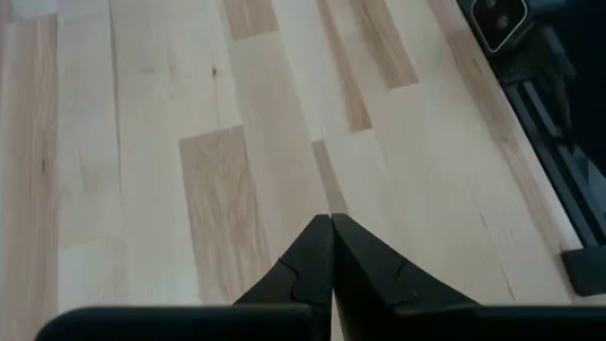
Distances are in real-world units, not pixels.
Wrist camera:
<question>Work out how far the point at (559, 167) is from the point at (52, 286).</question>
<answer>approximately 33.1cm</answer>
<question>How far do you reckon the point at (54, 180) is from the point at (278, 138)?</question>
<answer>approximately 15.7cm</answer>
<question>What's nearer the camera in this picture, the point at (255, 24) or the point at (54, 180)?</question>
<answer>the point at (54, 180)</answer>
